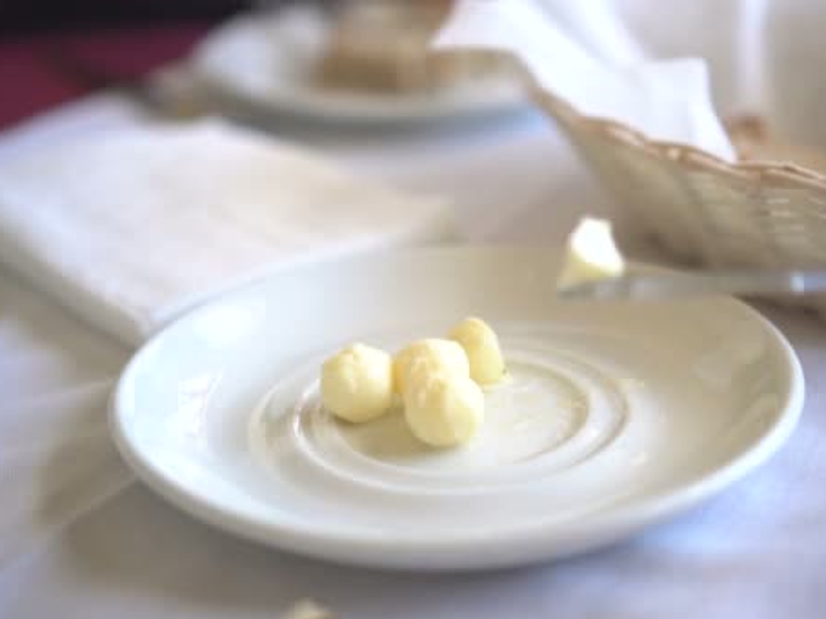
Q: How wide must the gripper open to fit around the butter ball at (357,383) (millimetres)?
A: 18 mm.
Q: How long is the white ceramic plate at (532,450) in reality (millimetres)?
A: 157 mm.
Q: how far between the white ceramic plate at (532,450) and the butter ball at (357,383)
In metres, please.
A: 0.043 m.
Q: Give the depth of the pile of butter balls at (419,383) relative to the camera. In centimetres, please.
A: 34.1 cm.
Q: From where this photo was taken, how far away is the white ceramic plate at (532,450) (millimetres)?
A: 339 mm.
